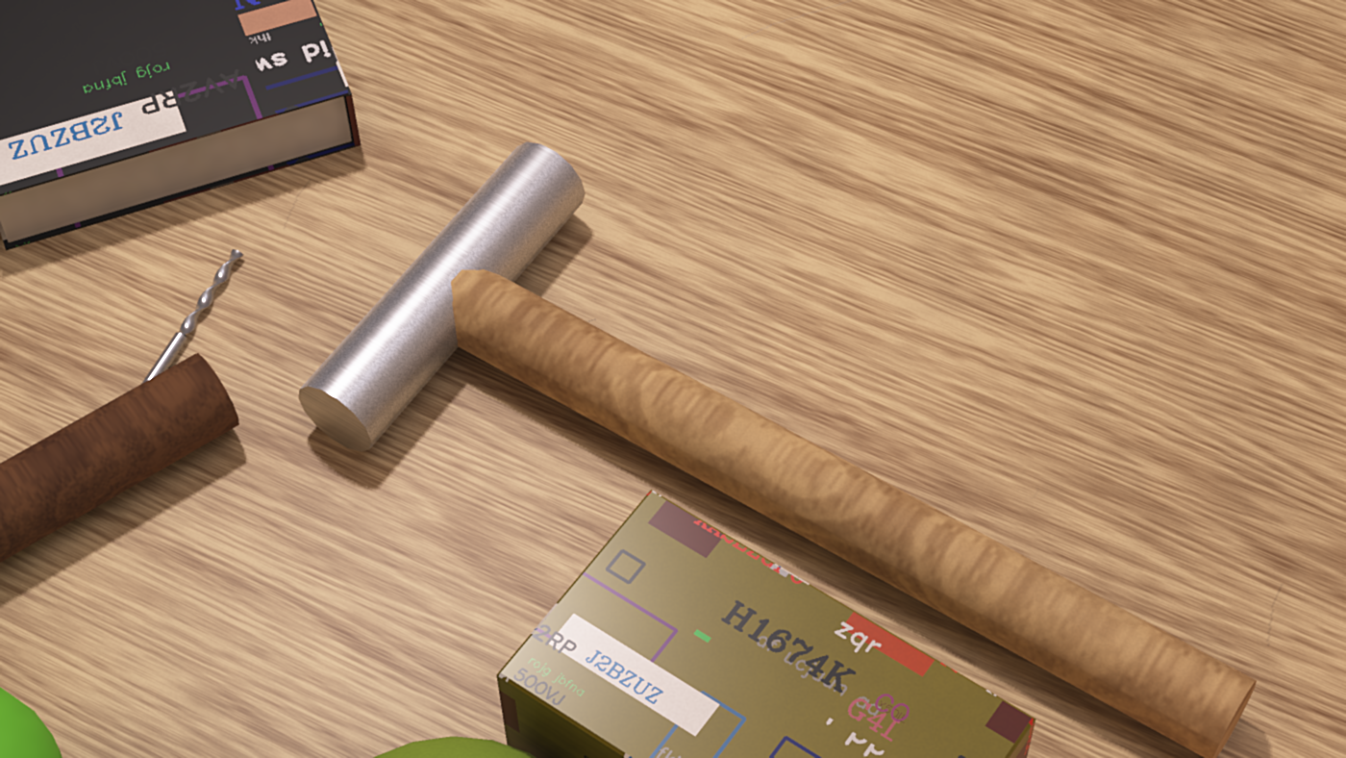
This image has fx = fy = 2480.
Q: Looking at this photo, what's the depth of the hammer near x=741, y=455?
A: 70.5 cm
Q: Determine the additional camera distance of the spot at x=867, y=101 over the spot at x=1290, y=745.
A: 13.4 cm
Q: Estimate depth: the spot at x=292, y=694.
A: 69.0 cm
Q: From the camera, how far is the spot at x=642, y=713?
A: 60.2 cm
